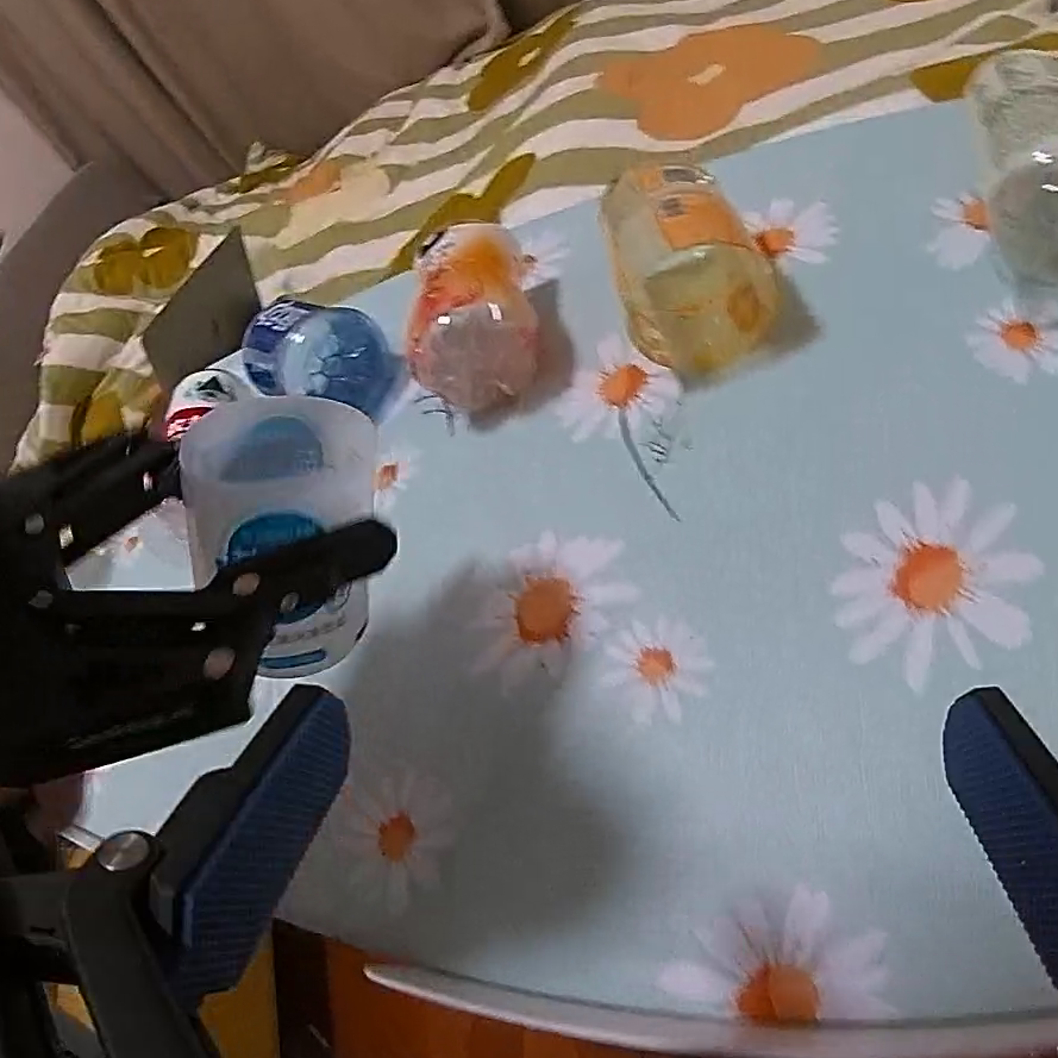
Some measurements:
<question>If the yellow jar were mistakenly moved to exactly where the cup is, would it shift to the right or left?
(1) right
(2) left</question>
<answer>(2)</answer>
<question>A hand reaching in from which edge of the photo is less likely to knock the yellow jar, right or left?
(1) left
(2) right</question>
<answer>(1)</answer>
